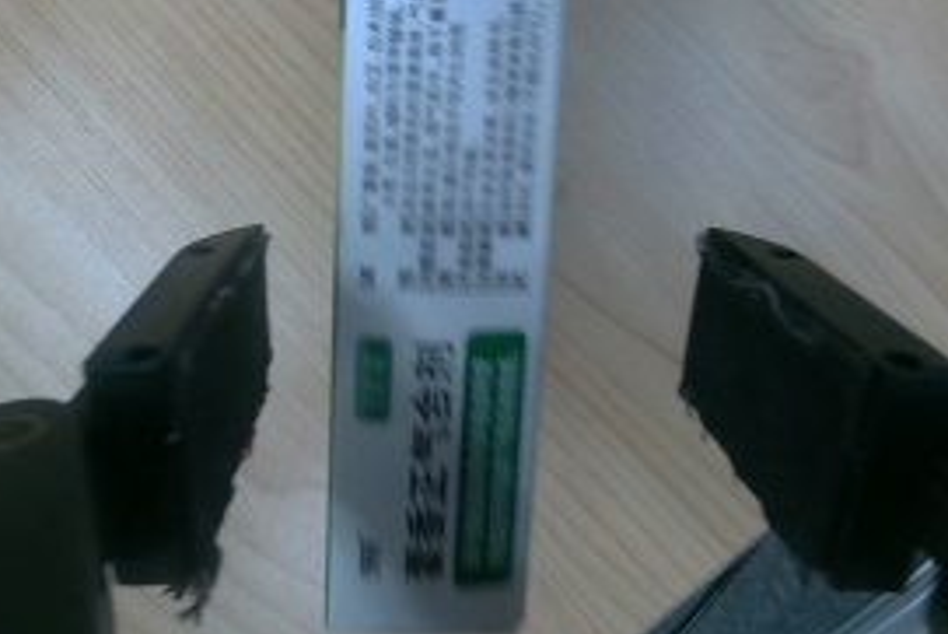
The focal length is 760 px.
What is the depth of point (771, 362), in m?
0.083
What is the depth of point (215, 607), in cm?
20.2
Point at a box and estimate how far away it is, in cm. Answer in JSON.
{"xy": [449, 232], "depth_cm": 9.6}
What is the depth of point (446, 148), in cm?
9.5
